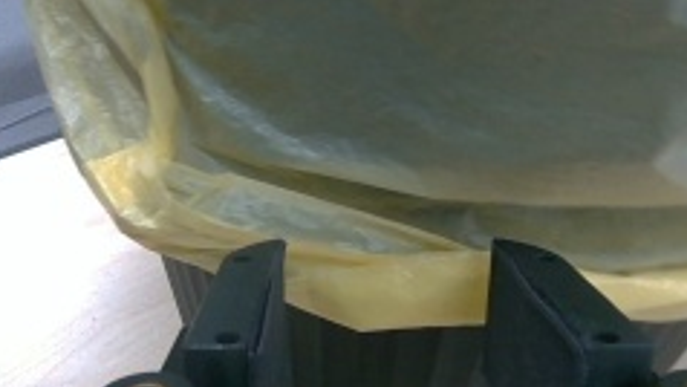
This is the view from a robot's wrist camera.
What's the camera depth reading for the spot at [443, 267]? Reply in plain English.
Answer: Estimated at 112 millimetres.
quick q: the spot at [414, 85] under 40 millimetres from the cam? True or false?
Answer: false
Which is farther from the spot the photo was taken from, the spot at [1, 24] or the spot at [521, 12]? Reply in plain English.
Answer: The spot at [1, 24] is more distant.
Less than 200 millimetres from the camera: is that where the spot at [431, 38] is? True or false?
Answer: true
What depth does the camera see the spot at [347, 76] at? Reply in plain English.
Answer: 99 millimetres from the camera.
